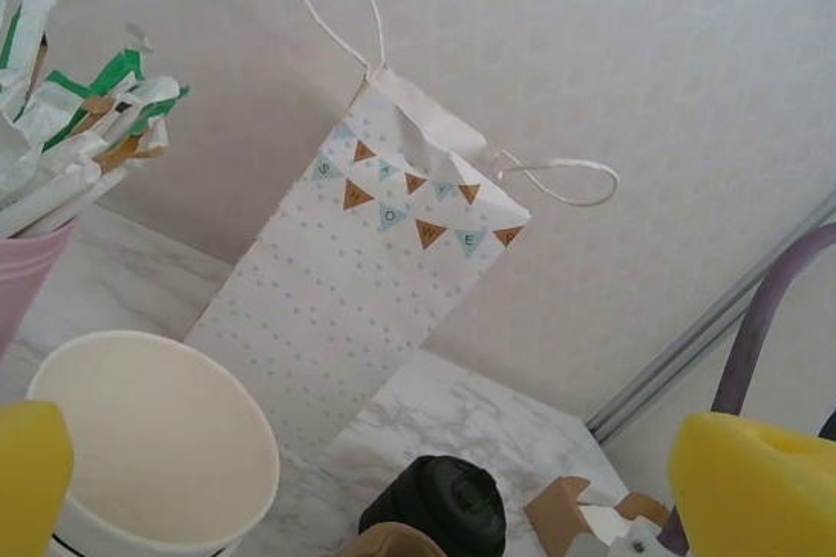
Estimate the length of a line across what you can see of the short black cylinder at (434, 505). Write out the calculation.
Actual size ≈ 9.0 cm
Endpoints: (389, 485), (505, 537)
Size in pixels = sqrt((505 - 389)^2 + (537 - 485)^2) = 127 px
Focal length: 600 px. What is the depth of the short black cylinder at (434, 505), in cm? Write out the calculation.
Distance = focal length * actual size / size in pixels = 600 * 9.0 / 127 = 42.5 cm
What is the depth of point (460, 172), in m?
0.311
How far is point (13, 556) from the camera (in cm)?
8.2
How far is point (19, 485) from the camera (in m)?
0.083
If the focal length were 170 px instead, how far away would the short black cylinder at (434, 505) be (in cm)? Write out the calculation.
Distance = focal length * actual size / size in pixels = 170 * 9.0 / 127 = 12.0 cm
